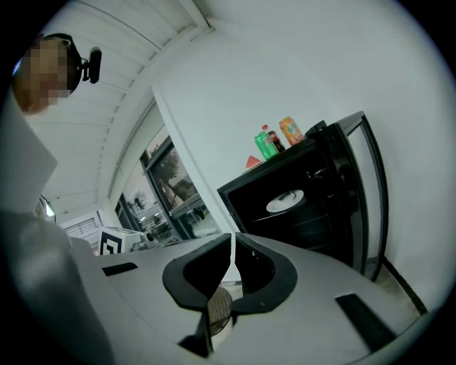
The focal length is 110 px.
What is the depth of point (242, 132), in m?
0.598
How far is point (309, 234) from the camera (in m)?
0.498
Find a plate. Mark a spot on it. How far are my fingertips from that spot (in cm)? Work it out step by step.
Where the fingertips would meet: pixel (225, 232), depth ≈ 10.7 cm
Plate: pixel (286, 200), depth ≈ 35.9 cm
Forward = object depth - fingertip depth = 35.9 - 10.7 = 25.2 cm
Right of the fingertips ≈ 20.1 cm
Down from the fingertips ≈ 1.3 cm
Straight-line distance = √(forward² + right² + down²) = √(25.2² + 20.1² + 1.3²) = 32.3 cm
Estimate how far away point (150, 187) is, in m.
1.360
